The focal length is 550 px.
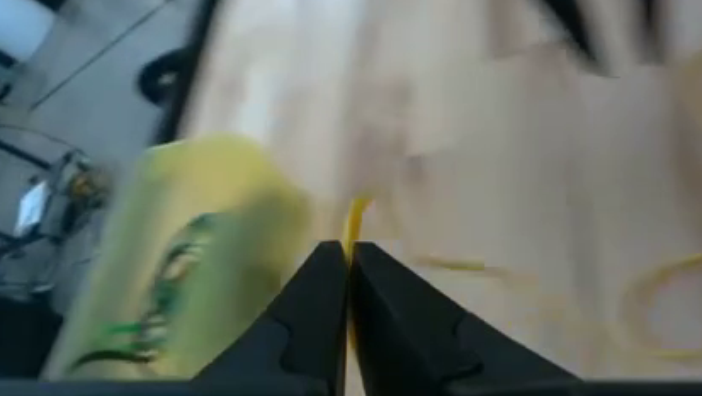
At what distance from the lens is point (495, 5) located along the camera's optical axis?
316 millimetres

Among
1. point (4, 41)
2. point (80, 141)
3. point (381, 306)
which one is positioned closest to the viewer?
point (381, 306)

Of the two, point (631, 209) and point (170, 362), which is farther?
point (170, 362)

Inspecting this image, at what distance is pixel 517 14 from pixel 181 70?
0.361 m

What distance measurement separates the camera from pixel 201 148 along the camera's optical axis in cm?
34.4

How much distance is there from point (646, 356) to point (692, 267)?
0.034 meters

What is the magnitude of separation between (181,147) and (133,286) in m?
0.105

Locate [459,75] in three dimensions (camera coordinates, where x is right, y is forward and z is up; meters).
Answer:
(0.060, 0.310, 0.068)

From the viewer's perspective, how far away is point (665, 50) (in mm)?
239

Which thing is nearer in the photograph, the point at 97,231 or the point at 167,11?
the point at 97,231

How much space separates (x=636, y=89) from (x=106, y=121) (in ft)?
11.366

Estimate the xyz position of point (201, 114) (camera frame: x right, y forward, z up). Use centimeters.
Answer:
(-14.3, 51.1, 7.9)

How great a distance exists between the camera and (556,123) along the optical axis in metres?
0.258

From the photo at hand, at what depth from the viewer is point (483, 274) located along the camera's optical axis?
0.250 meters

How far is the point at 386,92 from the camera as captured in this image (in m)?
0.346

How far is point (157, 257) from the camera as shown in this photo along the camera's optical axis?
0.388m

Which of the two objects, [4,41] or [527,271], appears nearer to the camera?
[527,271]

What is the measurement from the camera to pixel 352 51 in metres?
0.388

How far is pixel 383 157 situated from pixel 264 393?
29.1cm

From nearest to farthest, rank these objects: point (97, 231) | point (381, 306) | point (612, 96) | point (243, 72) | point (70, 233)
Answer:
1. point (381, 306)
2. point (612, 96)
3. point (243, 72)
4. point (97, 231)
5. point (70, 233)

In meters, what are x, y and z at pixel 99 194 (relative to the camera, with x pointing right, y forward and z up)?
(-1.359, 2.853, 0.017)

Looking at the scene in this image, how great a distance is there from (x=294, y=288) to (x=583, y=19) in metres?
0.149

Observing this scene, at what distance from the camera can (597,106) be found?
0.815 feet
